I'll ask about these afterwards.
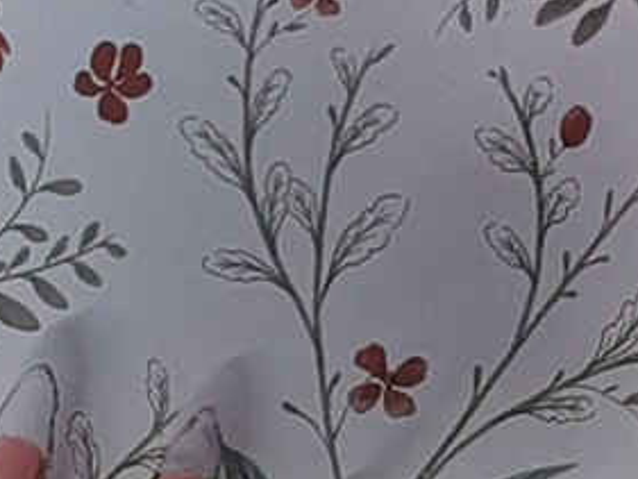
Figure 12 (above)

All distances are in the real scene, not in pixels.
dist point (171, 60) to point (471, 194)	6.4 centimetres
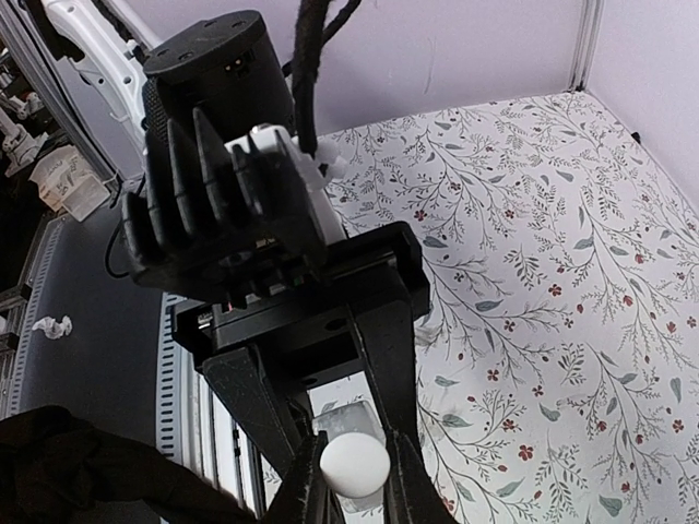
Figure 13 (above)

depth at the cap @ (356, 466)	7.2 centimetres
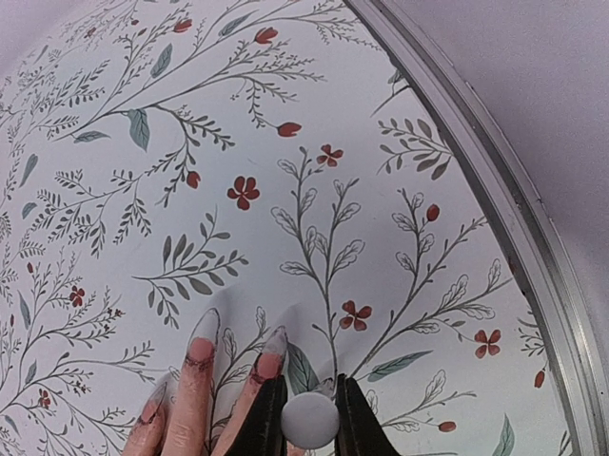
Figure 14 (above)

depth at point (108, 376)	15.0 centimetres
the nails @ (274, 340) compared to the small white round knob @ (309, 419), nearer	the small white round knob
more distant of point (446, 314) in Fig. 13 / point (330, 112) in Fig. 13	point (330, 112) in Fig. 13
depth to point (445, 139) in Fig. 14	14.7 centimetres
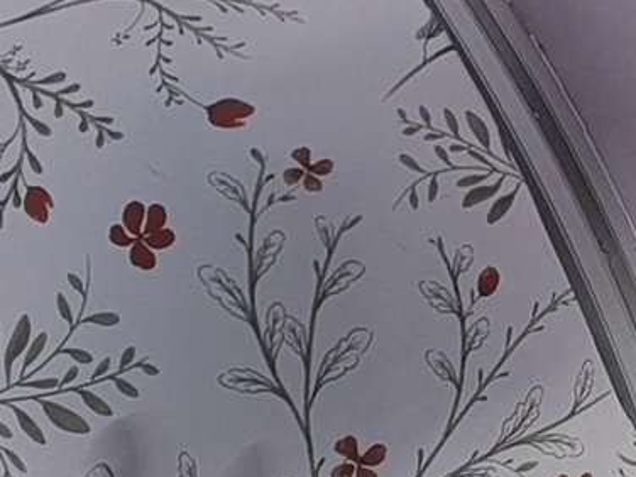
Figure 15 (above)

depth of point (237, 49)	15.6 centimetres
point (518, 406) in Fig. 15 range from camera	14.2 centimetres
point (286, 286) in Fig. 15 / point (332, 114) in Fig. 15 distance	4.9 centimetres
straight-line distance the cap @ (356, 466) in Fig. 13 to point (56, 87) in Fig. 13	74.5 centimetres
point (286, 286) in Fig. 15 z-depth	14.3 centimetres
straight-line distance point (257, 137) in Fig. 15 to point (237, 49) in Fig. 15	2.8 centimetres
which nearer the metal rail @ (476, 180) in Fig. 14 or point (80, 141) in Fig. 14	the metal rail @ (476, 180) in Fig. 14
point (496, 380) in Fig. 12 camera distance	13.5 centimetres
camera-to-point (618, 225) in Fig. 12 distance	13.4 centimetres
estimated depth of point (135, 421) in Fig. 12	14.2 centimetres
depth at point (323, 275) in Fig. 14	14.2 centimetres
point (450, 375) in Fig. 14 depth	12.3 centimetres
